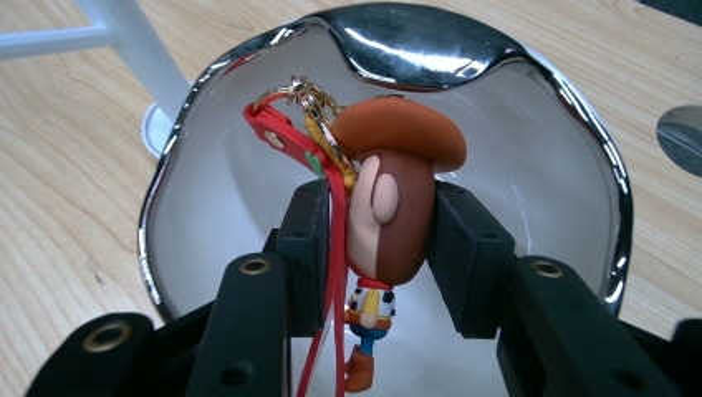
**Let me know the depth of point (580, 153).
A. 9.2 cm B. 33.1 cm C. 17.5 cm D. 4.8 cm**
A.

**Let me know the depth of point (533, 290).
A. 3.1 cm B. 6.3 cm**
B.

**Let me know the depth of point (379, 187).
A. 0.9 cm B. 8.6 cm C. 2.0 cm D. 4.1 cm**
B.

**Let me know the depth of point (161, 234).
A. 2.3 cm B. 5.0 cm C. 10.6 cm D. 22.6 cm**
C.

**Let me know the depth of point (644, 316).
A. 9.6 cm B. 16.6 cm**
B.

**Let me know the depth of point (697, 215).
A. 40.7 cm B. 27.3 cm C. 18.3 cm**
C.

